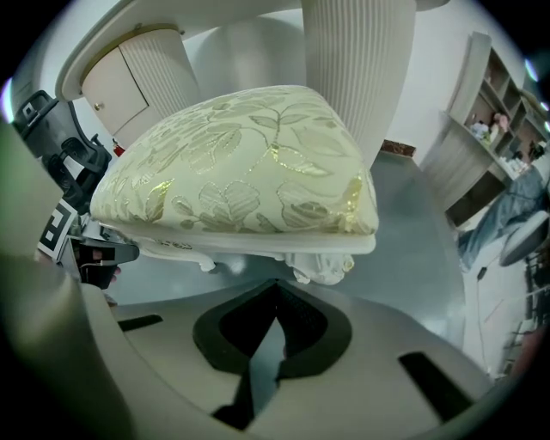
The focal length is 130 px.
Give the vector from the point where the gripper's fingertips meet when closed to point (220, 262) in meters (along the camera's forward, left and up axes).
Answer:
(0.332, 0.199, -0.112)

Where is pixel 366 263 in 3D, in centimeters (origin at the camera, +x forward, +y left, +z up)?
(38.8, -31.4, -16.2)

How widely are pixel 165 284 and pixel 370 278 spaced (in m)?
0.795

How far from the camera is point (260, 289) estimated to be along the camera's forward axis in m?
0.093

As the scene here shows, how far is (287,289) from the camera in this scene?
0.092m

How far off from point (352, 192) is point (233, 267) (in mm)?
459

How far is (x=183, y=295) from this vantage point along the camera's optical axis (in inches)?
15.17

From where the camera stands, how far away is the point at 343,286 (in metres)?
0.362

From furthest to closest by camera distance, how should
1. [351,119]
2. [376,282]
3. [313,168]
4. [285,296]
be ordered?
[376,282], [351,119], [285,296], [313,168]

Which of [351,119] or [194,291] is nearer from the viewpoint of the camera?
[351,119]

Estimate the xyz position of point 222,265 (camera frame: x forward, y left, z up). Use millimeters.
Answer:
(434, 198, -173)

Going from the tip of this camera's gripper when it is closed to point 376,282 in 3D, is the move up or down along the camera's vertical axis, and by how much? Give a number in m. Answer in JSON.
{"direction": "down", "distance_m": 0.169}

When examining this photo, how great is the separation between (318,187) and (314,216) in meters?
0.011

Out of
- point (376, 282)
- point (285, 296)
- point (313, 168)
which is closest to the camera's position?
point (313, 168)

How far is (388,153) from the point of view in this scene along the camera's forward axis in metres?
0.673

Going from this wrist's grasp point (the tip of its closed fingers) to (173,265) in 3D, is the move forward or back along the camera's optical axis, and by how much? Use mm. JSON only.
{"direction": "forward", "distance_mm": 348}

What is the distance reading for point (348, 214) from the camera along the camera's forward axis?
0.049m

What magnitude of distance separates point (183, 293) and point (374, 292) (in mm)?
682

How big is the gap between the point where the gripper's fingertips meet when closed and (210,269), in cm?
40.6

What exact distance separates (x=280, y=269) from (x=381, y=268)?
36.4 centimetres

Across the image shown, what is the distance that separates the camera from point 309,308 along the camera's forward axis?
6.9cm

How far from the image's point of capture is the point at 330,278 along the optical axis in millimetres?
111

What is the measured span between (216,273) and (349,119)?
622 mm

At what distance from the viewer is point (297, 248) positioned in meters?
0.058

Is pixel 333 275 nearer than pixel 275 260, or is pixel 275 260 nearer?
pixel 333 275

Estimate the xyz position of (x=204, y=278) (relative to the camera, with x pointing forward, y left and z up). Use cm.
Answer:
(41.5, 26.7, -22.3)

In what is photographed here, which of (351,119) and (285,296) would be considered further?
(351,119)
